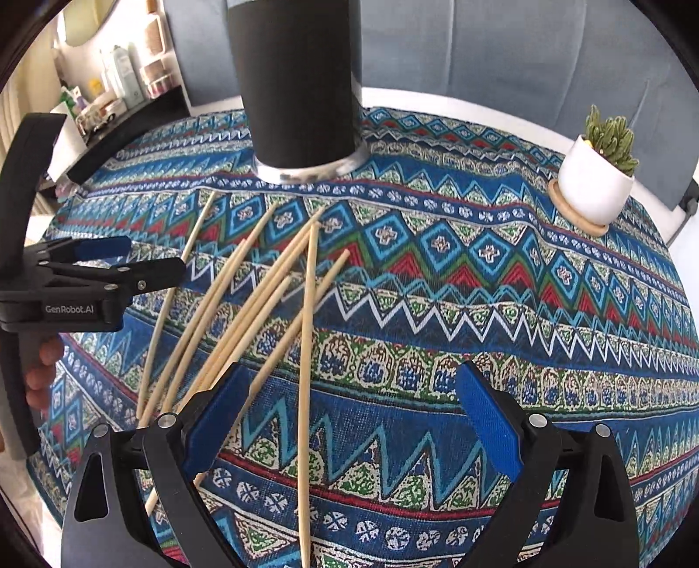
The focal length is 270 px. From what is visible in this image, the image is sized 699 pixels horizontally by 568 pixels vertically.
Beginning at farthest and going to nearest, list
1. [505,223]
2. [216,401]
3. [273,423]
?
[505,223], [273,423], [216,401]

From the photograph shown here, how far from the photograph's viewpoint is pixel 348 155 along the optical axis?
0.216m

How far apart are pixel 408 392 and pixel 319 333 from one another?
5.4 cm

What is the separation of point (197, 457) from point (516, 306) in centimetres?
16.2

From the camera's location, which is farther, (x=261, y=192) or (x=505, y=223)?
(x=261, y=192)

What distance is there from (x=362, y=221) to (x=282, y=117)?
10.4cm

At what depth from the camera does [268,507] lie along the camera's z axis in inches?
3.55

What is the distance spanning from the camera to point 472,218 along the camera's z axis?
183 millimetres

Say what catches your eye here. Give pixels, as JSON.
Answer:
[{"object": "green succulent", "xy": [594, 184]}, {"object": "shiny metal base ring", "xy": [313, 172]}]

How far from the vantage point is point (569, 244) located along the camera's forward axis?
17.0 cm

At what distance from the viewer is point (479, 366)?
11.9 centimetres

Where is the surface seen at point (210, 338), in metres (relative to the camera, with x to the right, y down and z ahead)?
(-0.079, 0.027, 0.138)

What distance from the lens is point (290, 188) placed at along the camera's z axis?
0.210m

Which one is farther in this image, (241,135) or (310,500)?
(241,135)

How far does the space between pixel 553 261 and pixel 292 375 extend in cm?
19.9

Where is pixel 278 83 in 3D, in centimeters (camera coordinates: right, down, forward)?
(-4.9, -14.7, 14.4)

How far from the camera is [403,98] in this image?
14.27 inches

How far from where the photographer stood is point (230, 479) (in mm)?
97
